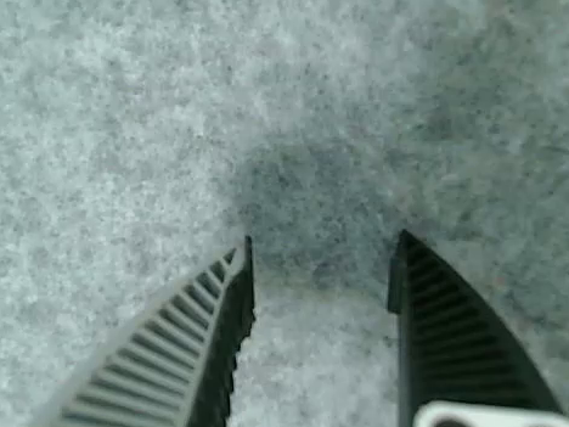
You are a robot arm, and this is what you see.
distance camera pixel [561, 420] 0.070 m
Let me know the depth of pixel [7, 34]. 0.121 m
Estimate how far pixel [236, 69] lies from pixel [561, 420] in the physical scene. 0.086 m
